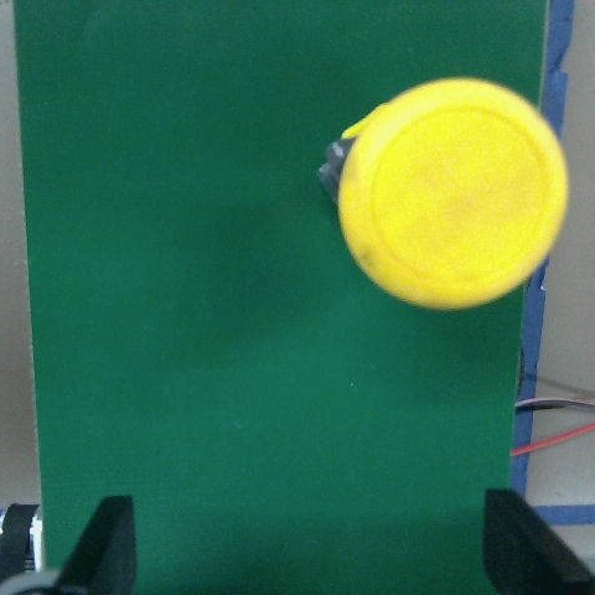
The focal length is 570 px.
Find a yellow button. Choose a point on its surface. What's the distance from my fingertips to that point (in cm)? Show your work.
Where the fingertips would meet: pixel (306, 509), depth ≈ 16.0 cm
Yellow button: pixel (454, 180), depth ≈ 13.7 cm
Forward = object depth − fingertip depth = 13.7 − 16.0 = -2.3 cm
Right of the fingertips ≈ 3.4 cm
Down from the fingertips ≈ -8.7 cm
Distance = √(forward² + right² + down²) = √((-2.3)² + 3.4² + (-8.7)²) = 9.6 cm
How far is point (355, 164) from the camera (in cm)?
14.1
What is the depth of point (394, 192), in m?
0.137
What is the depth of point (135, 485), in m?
0.179
